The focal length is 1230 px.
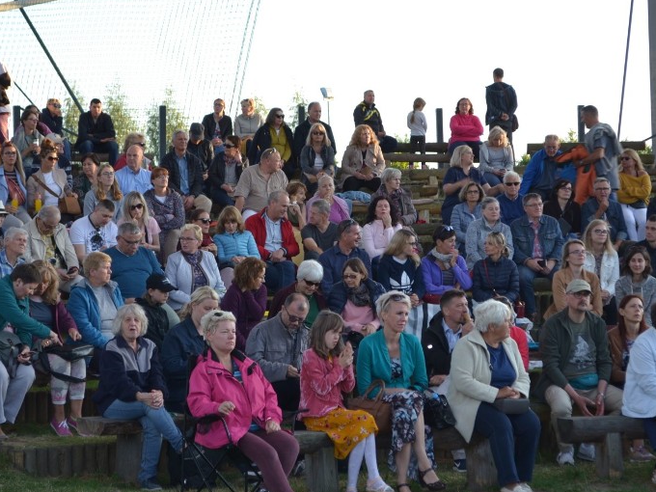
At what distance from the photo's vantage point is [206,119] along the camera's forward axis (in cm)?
1687

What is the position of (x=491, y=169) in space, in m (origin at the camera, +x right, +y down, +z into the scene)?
(2.06, -0.97, 15.64)

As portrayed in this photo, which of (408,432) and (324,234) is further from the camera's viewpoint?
(324,234)

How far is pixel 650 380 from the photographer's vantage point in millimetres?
8565

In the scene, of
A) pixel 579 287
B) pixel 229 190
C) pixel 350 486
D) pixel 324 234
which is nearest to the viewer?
pixel 350 486

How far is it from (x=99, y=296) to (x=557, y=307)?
4.06 m

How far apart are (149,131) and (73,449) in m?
10.5

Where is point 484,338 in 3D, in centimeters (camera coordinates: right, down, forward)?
(107, 63, 843)

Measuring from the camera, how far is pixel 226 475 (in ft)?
28.2

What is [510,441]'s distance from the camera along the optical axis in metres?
8.04

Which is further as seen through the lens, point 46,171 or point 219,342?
point 46,171

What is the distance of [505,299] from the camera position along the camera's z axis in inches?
414

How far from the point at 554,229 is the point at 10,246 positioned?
18.5 feet

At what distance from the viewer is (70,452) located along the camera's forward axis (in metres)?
8.43

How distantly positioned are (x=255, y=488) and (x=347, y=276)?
106 inches

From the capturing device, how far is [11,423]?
29.2 feet

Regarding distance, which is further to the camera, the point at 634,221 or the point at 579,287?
the point at 634,221

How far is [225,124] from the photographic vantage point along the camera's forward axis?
16801mm

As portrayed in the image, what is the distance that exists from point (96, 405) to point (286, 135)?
25.0ft

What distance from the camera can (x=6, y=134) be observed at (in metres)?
15.3

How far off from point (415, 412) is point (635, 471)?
1.90m

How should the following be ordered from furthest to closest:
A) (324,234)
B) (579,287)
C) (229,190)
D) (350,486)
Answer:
(229,190) > (324,234) > (579,287) > (350,486)

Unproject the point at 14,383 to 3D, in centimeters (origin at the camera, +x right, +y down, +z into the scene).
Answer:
(-225, 99, 880)
